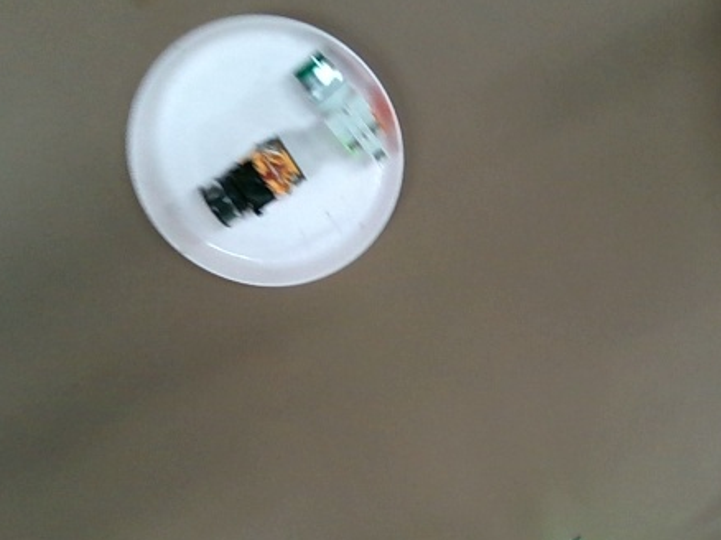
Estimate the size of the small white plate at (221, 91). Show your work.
Physical size ≈ 18.8 cm
Edges: (127, 150), (402, 150)
Apparent size = 402 − 127 = 275 px
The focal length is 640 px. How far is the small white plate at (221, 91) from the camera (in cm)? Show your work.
Distance from the camera = focal length × physical size / apparent size = 640 × 18.8 / 275 = 43.8 cm
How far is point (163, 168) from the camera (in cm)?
44.1
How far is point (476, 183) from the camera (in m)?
0.492
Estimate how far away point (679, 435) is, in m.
0.652
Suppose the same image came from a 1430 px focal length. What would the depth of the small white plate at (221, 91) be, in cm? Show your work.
Distance from the camera = focal length × physical size / apparent size = 1430 × 18.8 / 275 = 97.8 cm
